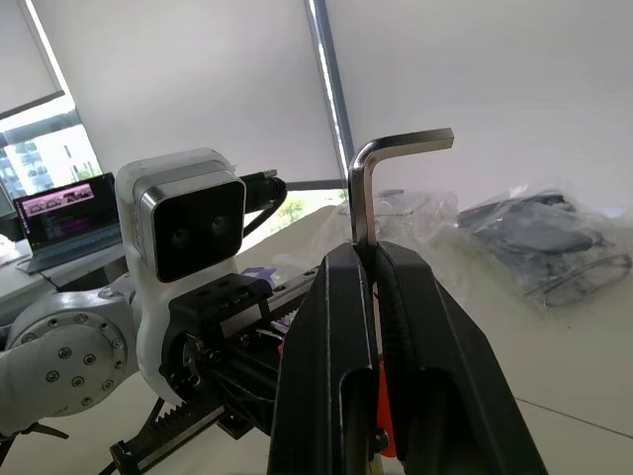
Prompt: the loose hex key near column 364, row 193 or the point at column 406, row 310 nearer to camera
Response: The point at column 406, row 310

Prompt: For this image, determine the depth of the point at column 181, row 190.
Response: About 14.5cm

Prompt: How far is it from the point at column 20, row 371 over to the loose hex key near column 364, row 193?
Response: About 19.2cm

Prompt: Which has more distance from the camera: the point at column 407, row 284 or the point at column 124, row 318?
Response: The point at column 124, row 318

